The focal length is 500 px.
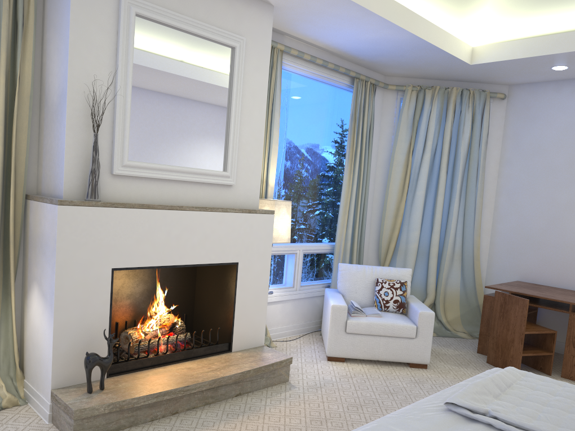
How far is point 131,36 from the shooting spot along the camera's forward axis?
2707 millimetres

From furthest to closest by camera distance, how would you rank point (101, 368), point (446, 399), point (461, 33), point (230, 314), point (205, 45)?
1. point (461, 33)
2. point (230, 314)
3. point (205, 45)
4. point (101, 368)
5. point (446, 399)

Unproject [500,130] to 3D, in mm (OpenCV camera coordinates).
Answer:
(2120, -840, 5027)

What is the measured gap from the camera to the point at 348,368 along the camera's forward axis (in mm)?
3658

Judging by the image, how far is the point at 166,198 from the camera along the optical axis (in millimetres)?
2971

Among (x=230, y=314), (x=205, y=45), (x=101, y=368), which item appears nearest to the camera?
(x=101, y=368)

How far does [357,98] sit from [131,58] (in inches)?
96.2

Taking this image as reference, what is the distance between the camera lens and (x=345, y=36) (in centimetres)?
394

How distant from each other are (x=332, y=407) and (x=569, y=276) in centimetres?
286

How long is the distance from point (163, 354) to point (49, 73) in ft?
5.61

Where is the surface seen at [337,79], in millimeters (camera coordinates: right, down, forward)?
(450, -1214, 4525)

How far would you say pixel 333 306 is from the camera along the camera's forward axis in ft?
12.4

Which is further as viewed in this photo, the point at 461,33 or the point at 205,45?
the point at 461,33

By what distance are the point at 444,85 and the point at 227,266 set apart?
3.05 m

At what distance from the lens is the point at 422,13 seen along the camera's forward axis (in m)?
3.98

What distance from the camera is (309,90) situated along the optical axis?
14.5 feet

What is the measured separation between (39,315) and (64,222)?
551mm

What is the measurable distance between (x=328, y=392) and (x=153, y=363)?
1123mm

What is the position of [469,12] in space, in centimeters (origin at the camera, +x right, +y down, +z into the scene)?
(148, -165, 415)

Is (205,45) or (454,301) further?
(454,301)

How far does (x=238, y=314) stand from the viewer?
3.31 meters

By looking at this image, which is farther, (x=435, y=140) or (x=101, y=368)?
(x=435, y=140)

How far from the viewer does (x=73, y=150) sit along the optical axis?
2574 millimetres
